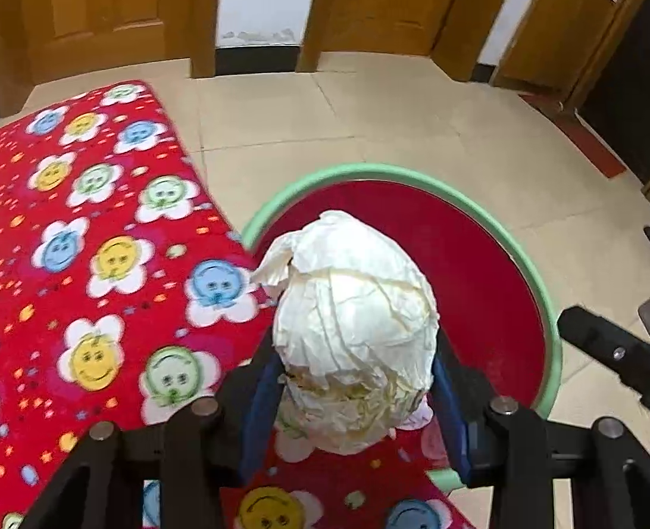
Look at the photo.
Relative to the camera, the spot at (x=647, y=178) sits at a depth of 62.3 inches.
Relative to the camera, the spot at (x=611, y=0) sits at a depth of 49.4 inches.
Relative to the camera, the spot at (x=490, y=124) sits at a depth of 58.7 inches.
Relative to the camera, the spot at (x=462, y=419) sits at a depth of 3.0 inches.
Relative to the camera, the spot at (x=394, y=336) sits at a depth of 3.7 inches.
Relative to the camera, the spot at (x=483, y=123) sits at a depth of 58.3 inches.
